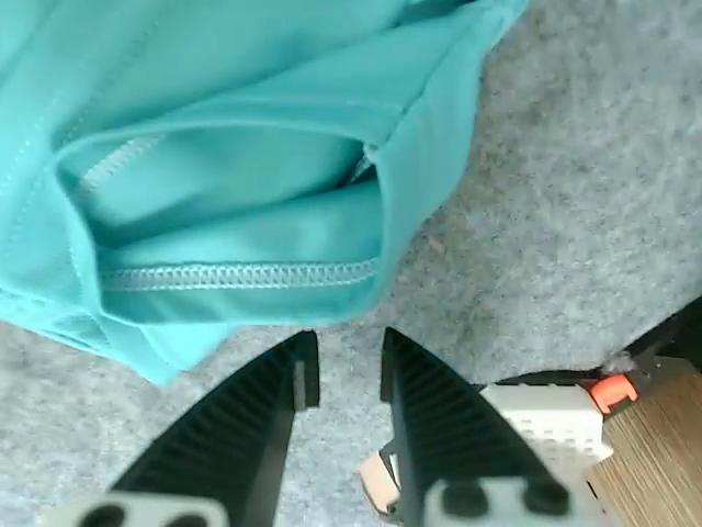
> The point at column 668, row 256 is less than 0.3 m from camera, true?
A) Yes
B) No
A) Yes
> How far back from the lens is the point at column 223, row 497?
A) 0.080 m
B) 0.156 m
A) 0.080 m
> Looking at this photo, what's the depth of the point at column 448, row 329?
A) 0.691 m
B) 0.191 m
C) 0.364 m
B) 0.191 m
> Let me know the depth of the point at column 489, row 160.
A) 0.147 m
B) 0.213 m
A) 0.147 m
> what depth is the point at column 539, row 299 at
A) 0.127 m
B) 0.188 m
C) 0.277 m
B) 0.188 m
> What's the camera depth reading for the point at column 496, row 32?
A) 0.118 m
B) 0.052 m
C) 0.078 m
A) 0.118 m
> Depth reading at the point at column 584, row 284?
A) 0.090 m
B) 0.189 m
B) 0.189 m
> Length of the straight line joining the point at column 223, row 497 and the point at column 668, row 256?
A) 0.188 m
B) 0.271 m
C) 0.389 m
A) 0.188 m
